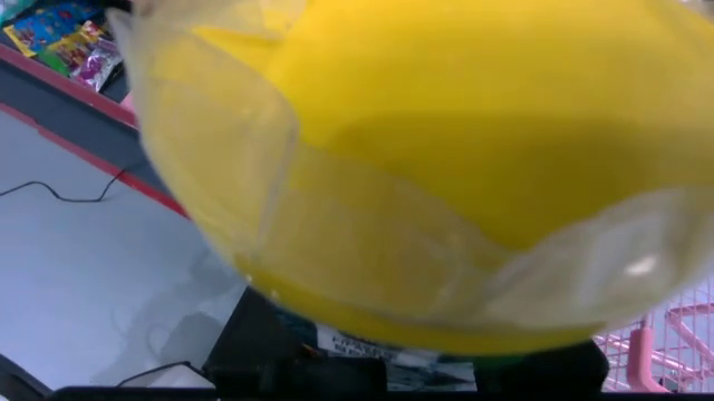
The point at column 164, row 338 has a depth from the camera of 3.8 ft.
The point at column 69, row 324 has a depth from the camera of 3.8 ft.
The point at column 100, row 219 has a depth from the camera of 4.3 ft.
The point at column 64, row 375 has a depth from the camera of 3.6 ft.
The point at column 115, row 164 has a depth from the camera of 4.2 ft.
